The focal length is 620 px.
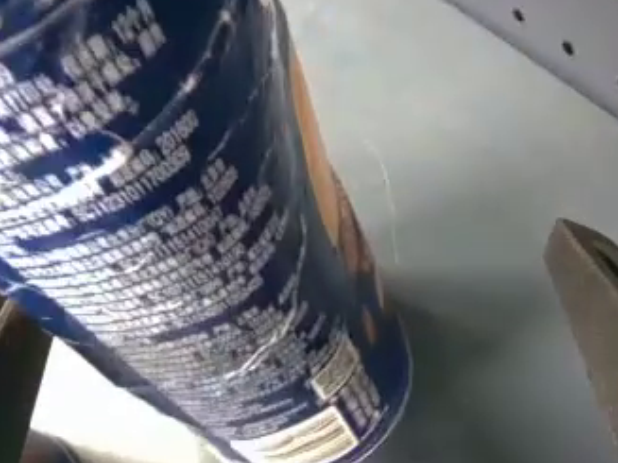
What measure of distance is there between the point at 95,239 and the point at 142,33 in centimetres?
2.7

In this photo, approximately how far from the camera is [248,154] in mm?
82

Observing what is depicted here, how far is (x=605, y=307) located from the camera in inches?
4.17

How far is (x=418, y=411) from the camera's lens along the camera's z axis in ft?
0.596

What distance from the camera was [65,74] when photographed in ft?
0.195

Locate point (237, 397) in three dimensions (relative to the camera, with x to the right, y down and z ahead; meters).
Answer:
(-0.014, 0.032, 0.116)

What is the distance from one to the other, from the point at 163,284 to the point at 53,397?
0.162m

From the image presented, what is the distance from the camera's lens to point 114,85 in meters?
0.063

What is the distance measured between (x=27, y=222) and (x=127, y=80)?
0.073 ft

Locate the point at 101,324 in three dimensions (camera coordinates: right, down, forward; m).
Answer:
(-0.031, 0.014, 0.089)

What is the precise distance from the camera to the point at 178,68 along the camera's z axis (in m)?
0.066

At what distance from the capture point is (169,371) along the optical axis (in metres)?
0.102

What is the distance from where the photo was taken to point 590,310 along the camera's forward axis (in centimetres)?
11.1

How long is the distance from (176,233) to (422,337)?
130 millimetres

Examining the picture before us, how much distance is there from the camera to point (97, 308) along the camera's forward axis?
0.086 metres

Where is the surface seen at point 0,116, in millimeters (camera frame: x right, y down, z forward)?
(-31, -12, 60)
